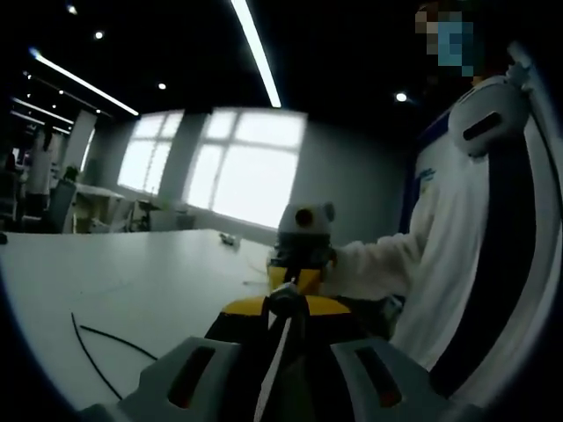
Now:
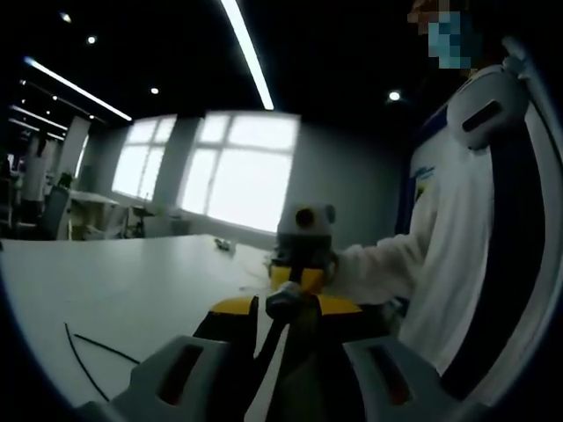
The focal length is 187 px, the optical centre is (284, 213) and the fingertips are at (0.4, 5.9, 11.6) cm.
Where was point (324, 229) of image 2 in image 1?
[322, 227]
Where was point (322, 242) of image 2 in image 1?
[321, 240]
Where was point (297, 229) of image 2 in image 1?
[297, 227]
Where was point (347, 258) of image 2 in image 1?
[346, 255]
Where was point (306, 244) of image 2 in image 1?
[305, 243]
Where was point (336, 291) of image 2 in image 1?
[333, 287]
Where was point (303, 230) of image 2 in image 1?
[302, 229]
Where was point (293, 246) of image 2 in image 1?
[292, 245]
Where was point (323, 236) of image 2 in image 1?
[322, 234]
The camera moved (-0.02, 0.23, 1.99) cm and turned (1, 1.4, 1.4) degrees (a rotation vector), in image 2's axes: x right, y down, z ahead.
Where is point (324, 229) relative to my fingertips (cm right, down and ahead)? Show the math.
Same point in image 1: (322, 227)
Lens distortion: small
Without the rotation = (322, 227) rotated by (-1, -1.4, -1.4) degrees = (318, 229)
Disparity in x = 318 - 324 = -6 px, too small to triangulate
Estimated depth ~ 26.2 cm
Right of the camera = (x - centre x) * depth / focal length = (324 - 284) * 26.2 / 187 = 5.6 cm
Down from the camera = (y - centre y) * depth / focal length = (229 - 213) * 26.2 / 187 = 2.2 cm
Offset = (right, down, depth) - fingertips = (5.6, 2.2, 26.2) - (0.4, 5.9, 11.6) = (5.2, -3.7, 14.6) cm
Would closing now pinch that exact spot? no
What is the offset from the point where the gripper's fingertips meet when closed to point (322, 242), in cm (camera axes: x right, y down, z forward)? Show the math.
Same point in image 1: (321, 240)
Lens distortion: small
Without the rotation = (321, 240) rotated by (-1, -1.4, -1.4) degrees = (317, 242)
Disparity in x = 317 - 322 = -5 px, too small to triangulate
Estimated depth ~ 26.0 cm
Right of the camera = (x - centre x) * depth / focal length = (322 - 284) * 26.0 / 187 = 5.3 cm
Down from the camera = (y - centre y) * depth / focal length = (242 - 213) * 26.0 / 187 = 4.0 cm
Offset = (right, down, depth) - fingertips = (5.3, 4.0, 26.0) - (0.4, 5.9, 11.6) = (4.9, -1.9, 14.4) cm
Would closing now pinch that exact spot? no
